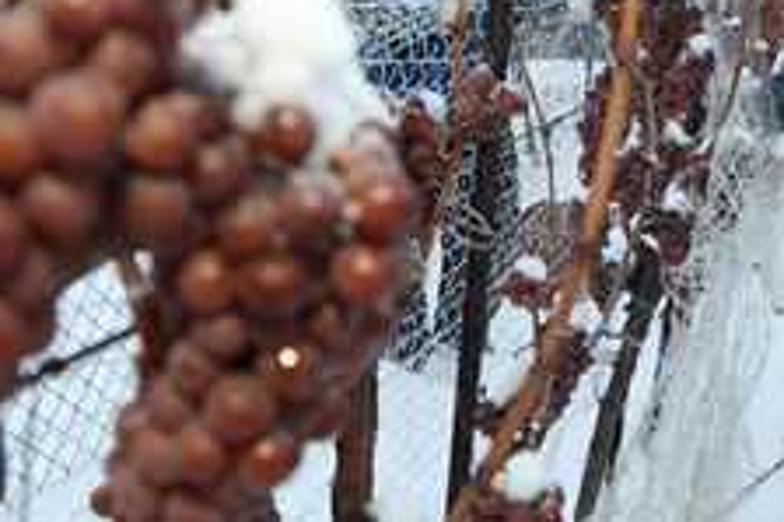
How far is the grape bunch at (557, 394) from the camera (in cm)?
160.4
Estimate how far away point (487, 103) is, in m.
1.065
